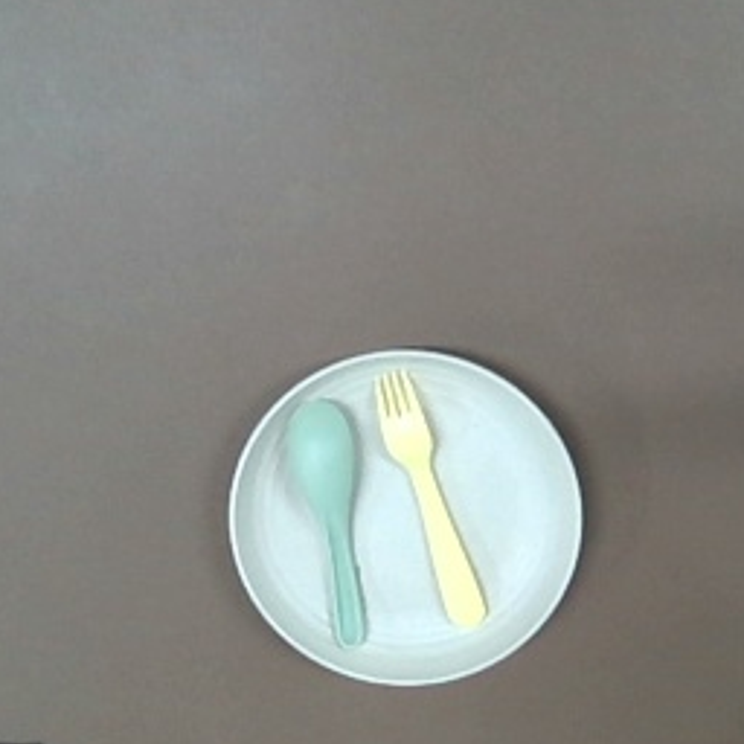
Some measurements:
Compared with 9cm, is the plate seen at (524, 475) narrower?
Nope.

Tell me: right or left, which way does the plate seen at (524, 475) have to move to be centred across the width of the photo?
Left.

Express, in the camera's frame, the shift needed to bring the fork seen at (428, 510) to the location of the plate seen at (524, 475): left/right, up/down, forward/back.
Right 5.5cm / up 2.0cm / forward 0.0cm.

